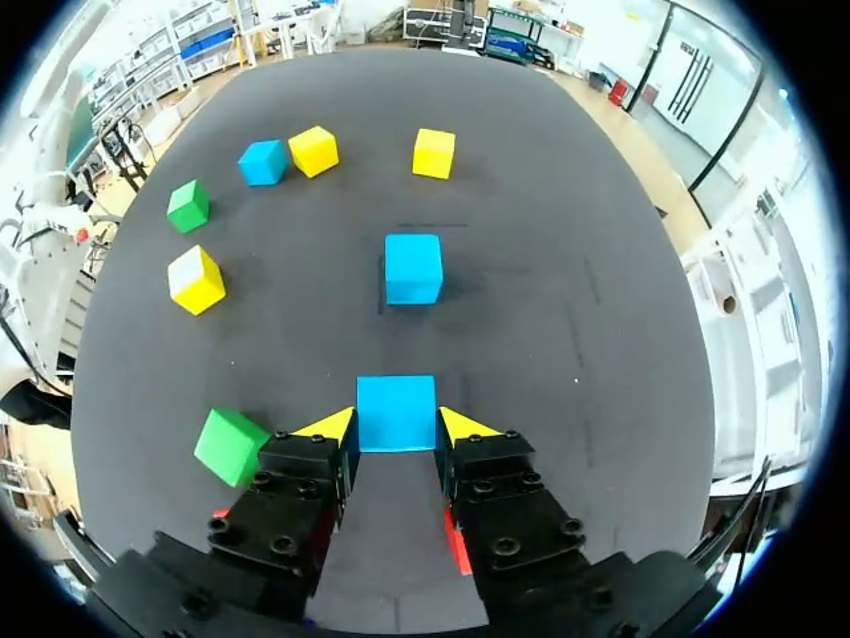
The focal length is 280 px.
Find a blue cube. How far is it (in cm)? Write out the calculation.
Location: (412, 255)
Edges: (414, 234), (414, 303)
Apparent span = 303 − 234 = 69 px
True span ≈ 3.9 cm
Distance = focal length × true span / apparent span = 280 × 3.9 / 69 = 15.8 cm
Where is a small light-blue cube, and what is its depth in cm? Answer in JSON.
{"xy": [263, 162], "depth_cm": 18.5}
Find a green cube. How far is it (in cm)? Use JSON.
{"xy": [231, 439], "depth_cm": 10.7}
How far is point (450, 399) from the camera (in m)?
0.150
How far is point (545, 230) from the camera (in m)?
0.201
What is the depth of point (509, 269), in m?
0.185
